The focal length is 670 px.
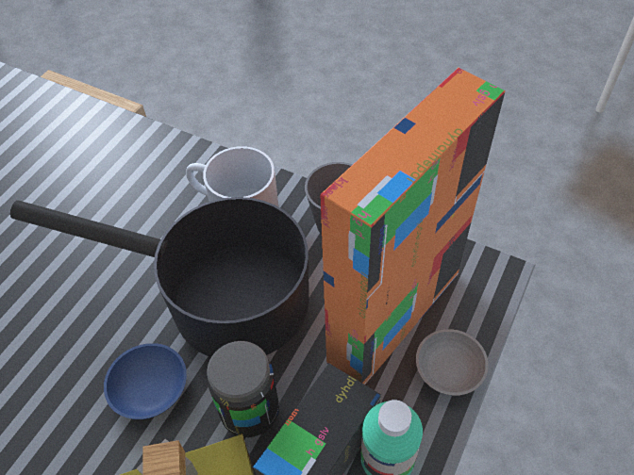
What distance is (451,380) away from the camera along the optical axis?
747 mm

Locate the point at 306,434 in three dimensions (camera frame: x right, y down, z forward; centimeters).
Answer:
(-1.0, 19.0, 64.5)

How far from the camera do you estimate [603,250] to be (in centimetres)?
192.3

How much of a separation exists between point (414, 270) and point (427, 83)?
6.003 feet

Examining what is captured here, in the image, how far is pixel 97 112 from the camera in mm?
1026

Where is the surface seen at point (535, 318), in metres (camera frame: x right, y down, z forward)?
(0.597, 0.220, 1.798)

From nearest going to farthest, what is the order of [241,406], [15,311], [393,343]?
[241,406], [393,343], [15,311]

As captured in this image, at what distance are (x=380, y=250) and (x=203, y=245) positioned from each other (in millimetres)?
348

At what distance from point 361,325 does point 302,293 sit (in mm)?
130

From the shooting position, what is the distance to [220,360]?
656 mm

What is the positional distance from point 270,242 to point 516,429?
1.05 meters

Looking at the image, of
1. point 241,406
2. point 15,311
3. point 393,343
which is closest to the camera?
point 241,406

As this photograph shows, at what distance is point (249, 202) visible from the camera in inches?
31.36

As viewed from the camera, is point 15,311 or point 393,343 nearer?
point 393,343

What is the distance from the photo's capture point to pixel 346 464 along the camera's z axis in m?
0.68

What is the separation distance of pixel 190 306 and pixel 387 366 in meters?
0.25

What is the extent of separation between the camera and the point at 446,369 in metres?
0.75

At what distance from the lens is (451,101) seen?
58.3 cm

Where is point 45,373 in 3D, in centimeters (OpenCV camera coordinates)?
(-30.7, 15.5, 77.3)

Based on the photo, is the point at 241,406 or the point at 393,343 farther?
the point at 393,343

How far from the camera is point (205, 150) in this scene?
974 mm

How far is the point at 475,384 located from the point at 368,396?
0.451 feet

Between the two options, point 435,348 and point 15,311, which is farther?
point 15,311
